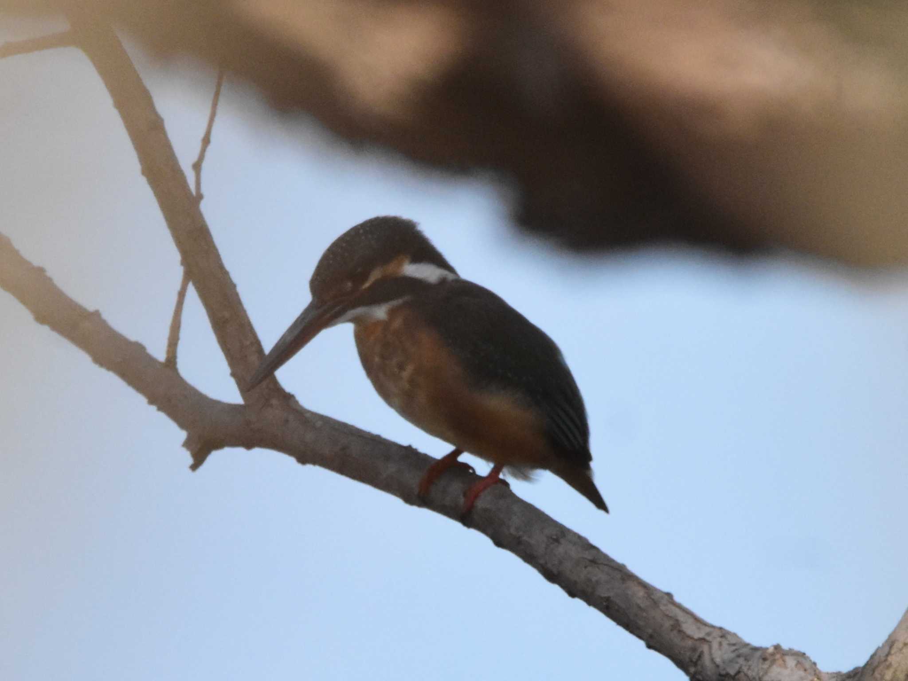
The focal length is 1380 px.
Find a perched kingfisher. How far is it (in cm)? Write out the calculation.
Position in the image: (447, 358)
Endpoints: (322, 257), (608, 507)
Size in pixels = sqrt((608 - 322)^2 + (507 - 257)^2) = 380 px
Actual size: about 11.8 cm
Distance from the camera = focal length * actual size / size in pixels = 1380 * 11.8 / 380 = 42.9 cm
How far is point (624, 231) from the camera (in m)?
0.567
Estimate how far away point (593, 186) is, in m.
0.559
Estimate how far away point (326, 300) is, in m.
0.426
